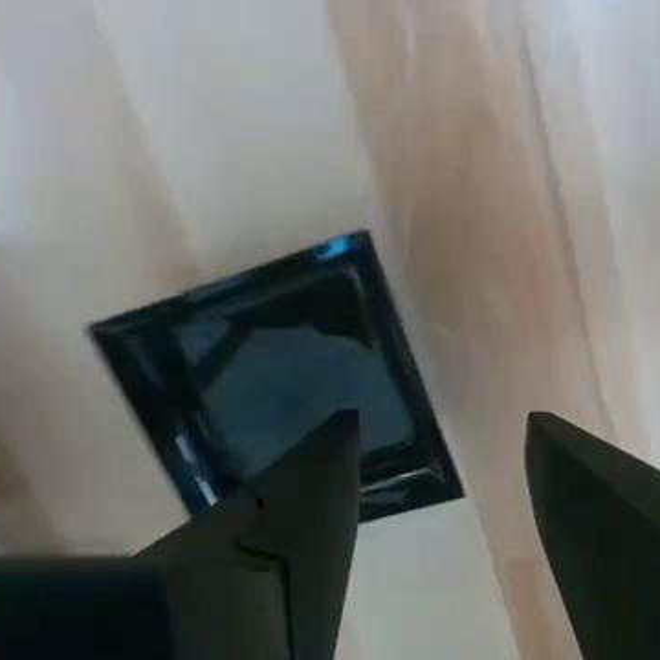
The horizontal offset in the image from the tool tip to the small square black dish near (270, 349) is 3.4 cm left.
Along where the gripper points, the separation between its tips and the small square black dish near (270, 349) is 1.5 cm.
